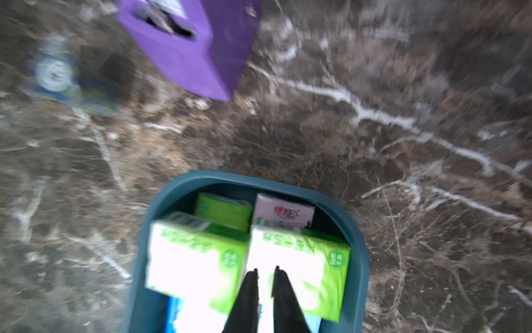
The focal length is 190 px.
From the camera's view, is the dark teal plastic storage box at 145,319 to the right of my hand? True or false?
False
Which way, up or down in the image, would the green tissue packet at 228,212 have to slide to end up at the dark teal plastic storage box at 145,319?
down
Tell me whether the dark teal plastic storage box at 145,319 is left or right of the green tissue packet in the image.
left
